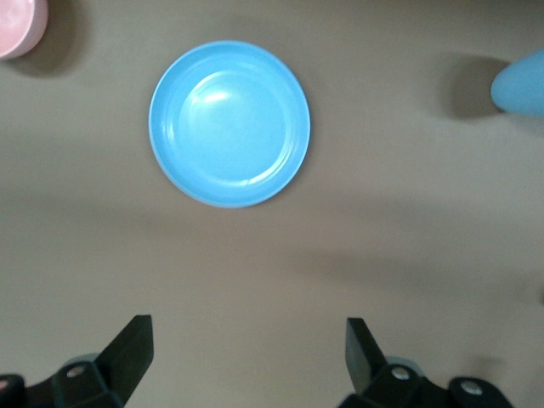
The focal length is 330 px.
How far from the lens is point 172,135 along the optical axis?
42.2 centimetres

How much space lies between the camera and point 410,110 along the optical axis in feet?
1.373

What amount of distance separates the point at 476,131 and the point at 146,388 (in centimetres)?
61.8

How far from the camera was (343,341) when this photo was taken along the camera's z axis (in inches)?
19.55

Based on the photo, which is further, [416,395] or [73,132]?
[73,132]

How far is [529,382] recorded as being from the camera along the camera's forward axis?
508 millimetres

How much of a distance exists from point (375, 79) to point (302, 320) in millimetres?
349

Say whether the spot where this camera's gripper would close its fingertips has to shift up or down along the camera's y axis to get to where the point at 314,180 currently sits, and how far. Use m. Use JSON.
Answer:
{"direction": "up", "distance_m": 0.093}

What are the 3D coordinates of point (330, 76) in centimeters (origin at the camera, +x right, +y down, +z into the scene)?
(7.0, -16.2, 41.1)

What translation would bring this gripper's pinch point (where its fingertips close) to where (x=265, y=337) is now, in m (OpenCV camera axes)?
(-0.002, 0.140, 0.334)

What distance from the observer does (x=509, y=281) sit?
0.470m

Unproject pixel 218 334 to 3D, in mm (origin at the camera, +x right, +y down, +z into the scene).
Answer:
(-84, 196, 498)

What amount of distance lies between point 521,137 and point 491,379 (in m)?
0.370

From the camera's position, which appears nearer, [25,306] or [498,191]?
[498,191]

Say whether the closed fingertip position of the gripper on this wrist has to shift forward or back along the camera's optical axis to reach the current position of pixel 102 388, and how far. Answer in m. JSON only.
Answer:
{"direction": "back", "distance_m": 0.064}

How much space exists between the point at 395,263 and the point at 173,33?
1.386 feet

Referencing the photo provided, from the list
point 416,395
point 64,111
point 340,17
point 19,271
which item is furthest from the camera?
point 19,271

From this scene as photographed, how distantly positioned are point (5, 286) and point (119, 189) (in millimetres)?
240

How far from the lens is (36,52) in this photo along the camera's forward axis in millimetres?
411

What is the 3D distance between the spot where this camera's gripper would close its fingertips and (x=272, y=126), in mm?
303

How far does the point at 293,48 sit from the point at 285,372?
0.469 metres

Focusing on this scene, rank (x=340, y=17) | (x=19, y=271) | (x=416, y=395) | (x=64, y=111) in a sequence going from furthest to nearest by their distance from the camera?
1. (x=19, y=271)
2. (x=64, y=111)
3. (x=340, y=17)
4. (x=416, y=395)

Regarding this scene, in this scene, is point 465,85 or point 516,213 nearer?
point 465,85

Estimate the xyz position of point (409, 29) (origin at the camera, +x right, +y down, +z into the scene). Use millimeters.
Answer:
(165, -214, 397)

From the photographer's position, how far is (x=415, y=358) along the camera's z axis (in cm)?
50.1

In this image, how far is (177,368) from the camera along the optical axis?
51.4 cm

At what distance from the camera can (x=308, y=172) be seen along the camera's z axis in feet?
1.442
